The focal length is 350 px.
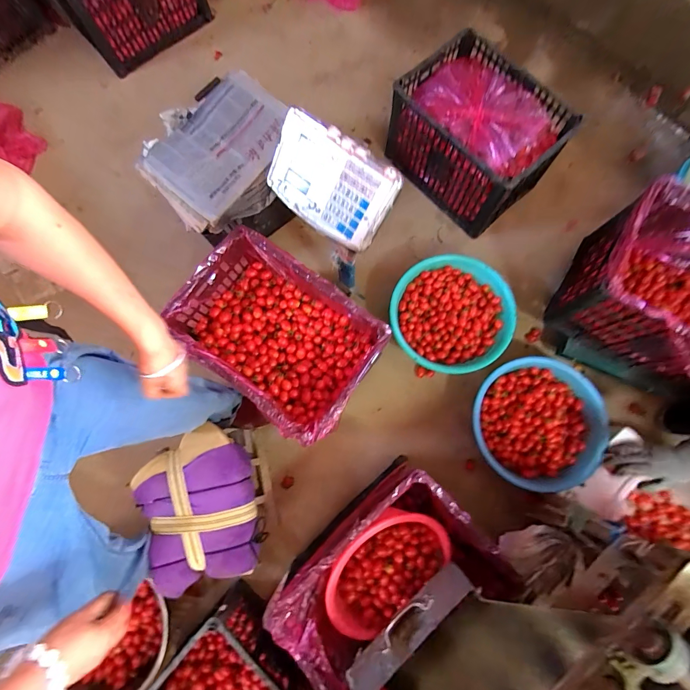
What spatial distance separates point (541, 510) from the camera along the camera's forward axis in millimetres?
998

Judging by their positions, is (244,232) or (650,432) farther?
(650,432)

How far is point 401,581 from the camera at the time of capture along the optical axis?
0.928m

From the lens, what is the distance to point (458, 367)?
3.530 feet

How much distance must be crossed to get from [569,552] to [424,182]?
127.6 cm

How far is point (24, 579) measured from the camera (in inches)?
19.17

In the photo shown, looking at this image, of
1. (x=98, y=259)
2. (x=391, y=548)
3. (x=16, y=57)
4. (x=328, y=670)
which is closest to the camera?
(x=98, y=259)

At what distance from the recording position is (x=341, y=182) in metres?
0.608

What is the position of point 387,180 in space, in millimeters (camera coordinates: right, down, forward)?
(70, -271, 571)

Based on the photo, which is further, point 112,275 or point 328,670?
point 328,670

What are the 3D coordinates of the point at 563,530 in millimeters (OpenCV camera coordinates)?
(562, 475, 887)

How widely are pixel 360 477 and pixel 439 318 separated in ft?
1.916

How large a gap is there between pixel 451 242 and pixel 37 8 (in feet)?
7.082

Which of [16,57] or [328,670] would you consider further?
[16,57]

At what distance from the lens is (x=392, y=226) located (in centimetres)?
127.1

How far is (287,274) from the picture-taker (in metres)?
0.995

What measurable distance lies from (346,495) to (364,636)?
0.355m

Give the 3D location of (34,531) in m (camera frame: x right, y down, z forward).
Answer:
(-0.446, 0.268, 0.496)

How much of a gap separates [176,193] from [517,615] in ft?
4.406

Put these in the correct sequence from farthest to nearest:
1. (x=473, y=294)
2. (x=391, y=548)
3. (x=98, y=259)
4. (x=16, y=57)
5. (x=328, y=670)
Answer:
(x=16, y=57) > (x=473, y=294) > (x=391, y=548) > (x=328, y=670) > (x=98, y=259)

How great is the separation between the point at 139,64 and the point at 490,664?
2405 mm

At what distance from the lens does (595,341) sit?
1.042 metres

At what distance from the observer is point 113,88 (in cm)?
165.6
